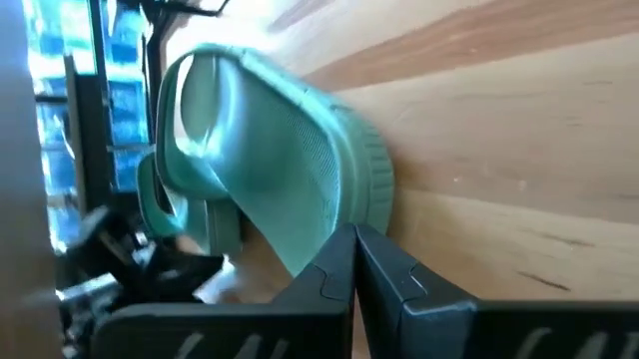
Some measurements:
<question>Given 5.1 cm, is pixel 438,265 nearer the camera than that?
a: Yes
b: No</question>
<answer>b</answer>
<question>Can you tell if pixel 431,122 is more than 7 cm away from the camera?
a: Yes
b: No</question>
<answer>a</answer>
<question>What's the camera depth reading for pixel 531,196?
a: 3.8 cm
b: 8.5 cm
c: 2.5 cm
d: 5.6 cm</question>
<answer>b</answer>
<question>How far is pixel 583,274 from where the picture was taken?
a: 12.9 cm
b: 7.7 cm</question>
<answer>b</answer>
<question>How far does the camera sit from pixel 439,94?
a: 10.4 cm
b: 18.9 cm</question>
<answer>a</answer>
<question>depth of pixel 469,89
a: 9.6 cm
b: 5.7 cm</question>
<answer>a</answer>
<question>Not the pixel distance, the real one: how far is pixel 438,265 from pixel 469,89?
a: 5.8 cm
b: 12.0 cm
c: 24.7 cm
d: 51.0 cm</question>
<answer>a</answer>
